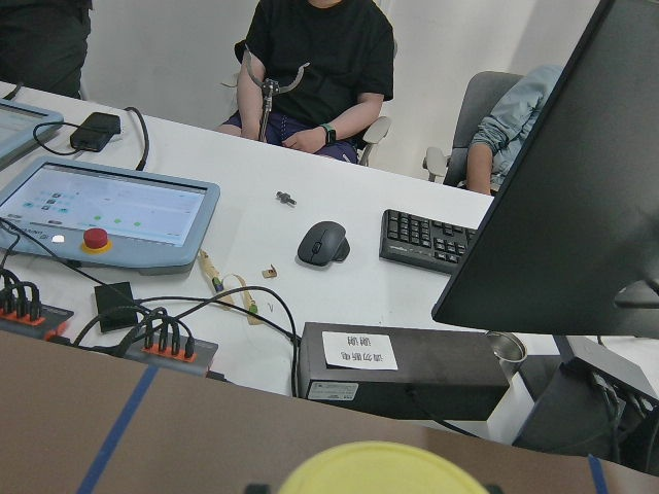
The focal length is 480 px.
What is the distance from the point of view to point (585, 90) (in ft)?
1.061

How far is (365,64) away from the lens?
1.539 m

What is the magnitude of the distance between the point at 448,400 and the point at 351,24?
1306 millimetres

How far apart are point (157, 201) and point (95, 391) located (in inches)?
15.87

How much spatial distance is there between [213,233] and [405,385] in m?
0.396

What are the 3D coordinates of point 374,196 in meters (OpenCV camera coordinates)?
(0.086, -0.097, 0.938)

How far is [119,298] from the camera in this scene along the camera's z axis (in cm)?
58.7

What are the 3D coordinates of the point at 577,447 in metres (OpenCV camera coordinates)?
(0.267, 0.219, 0.515)

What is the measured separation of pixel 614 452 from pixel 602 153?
0.353m

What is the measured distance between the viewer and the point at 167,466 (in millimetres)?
352

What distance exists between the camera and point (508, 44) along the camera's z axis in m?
1.996

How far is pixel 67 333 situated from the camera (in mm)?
549

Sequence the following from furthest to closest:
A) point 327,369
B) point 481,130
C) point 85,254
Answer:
point 481,130 > point 85,254 > point 327,369

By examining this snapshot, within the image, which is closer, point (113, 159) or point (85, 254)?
point (85, 254)

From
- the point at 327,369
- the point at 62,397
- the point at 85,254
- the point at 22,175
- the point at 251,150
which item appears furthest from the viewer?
the point at 251,150

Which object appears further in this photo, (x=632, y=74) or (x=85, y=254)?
(x=85, y=254)

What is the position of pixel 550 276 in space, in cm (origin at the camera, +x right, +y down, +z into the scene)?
(20.7, 2.9, 44.9)

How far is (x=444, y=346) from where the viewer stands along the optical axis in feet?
1.830

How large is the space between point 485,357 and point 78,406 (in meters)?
0.422

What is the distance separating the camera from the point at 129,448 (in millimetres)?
358

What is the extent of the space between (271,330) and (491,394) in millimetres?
275

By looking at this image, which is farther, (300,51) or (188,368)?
(300,51)

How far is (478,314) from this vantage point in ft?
1.573
